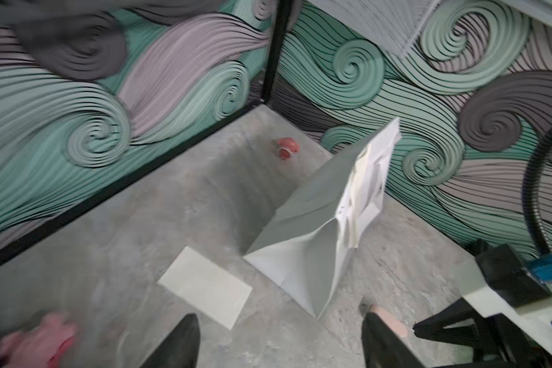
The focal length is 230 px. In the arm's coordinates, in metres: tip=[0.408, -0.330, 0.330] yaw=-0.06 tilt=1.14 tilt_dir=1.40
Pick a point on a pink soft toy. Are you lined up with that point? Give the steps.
Pink soft toy: at (27, 352)
Where the gripper would land, going straight down: (230, 364)
Error right in the picture ≈ -0.240 m
Error up in the picture ≈ 0.007 m
Picture right, in the arm's axes = (cos(yaw), sin(yaw)) = (cos(-0.06), sin(-0.06)) = (0.998, -0.060)
Picture up, in the arm's axes = (-sin(yaw), cos(yaw)) = (0.060, 0.998)
Move = error right × picture right + error up × picture up = -0.240 × (0.998, -0.060) + 0.007 × (0.060, 0.998) = (-0.239, 0.021) m
Target = tip + move = (0.408, -0.330) + (-0.239, 0.021) = (0.169, -0.309) m
Distance to move = √((-0.239)² + 0.021²) = 0.240 m
Lined up (within 0.02 m)? 0.240 ≥ 0.02, so no
